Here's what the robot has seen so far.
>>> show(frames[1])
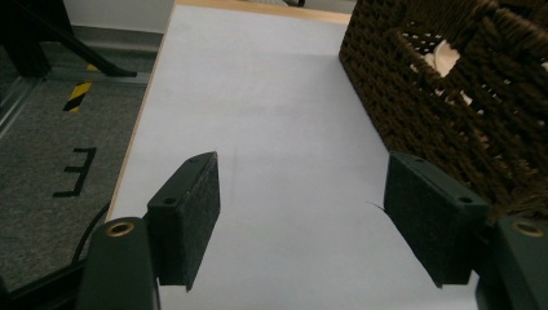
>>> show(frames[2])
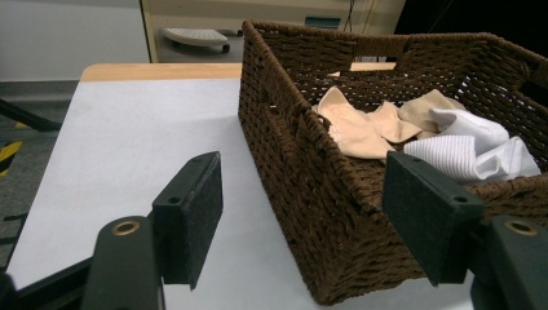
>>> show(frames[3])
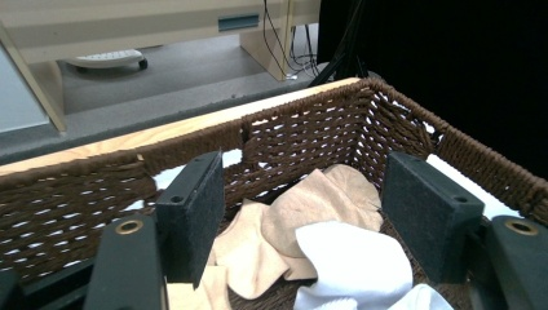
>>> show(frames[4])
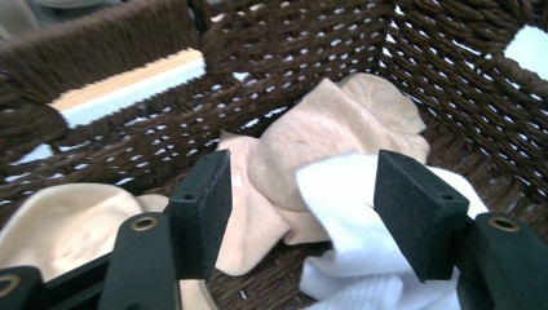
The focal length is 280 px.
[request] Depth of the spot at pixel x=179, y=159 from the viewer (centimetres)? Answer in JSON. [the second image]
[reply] {"estimate_cm": 30.8}
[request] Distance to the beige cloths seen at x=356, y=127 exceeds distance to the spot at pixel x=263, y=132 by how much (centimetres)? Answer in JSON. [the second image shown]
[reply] {"estimate_cm": 7.2}
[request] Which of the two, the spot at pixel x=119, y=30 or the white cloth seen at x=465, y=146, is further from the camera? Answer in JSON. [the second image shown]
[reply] {"estimate": "spot at pixel x=119, y=30"}
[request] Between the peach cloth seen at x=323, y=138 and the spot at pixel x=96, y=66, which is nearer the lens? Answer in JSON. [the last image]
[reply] {"estimate": "spot at pixel x=96, y=66"}
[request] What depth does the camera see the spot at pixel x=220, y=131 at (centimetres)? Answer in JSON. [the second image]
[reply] {"estimate_cm": 35.3}
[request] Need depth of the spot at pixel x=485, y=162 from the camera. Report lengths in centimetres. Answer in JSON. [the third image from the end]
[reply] {"estimate_cm": 27.9}
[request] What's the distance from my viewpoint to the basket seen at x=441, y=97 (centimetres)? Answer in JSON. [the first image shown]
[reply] {"estimate_cm": 19.0}
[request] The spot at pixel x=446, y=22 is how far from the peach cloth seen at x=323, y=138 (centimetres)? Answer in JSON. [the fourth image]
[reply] {"estimate_cm": 10.4}
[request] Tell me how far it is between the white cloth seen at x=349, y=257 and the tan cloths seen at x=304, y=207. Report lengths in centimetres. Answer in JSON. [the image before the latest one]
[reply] {"estimate_cm": 8.0}
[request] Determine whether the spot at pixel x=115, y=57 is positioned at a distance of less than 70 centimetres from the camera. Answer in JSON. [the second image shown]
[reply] {"estimate": false}
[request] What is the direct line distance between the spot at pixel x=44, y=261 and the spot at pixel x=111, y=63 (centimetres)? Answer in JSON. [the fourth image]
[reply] {"estimate_cm": 10.6}
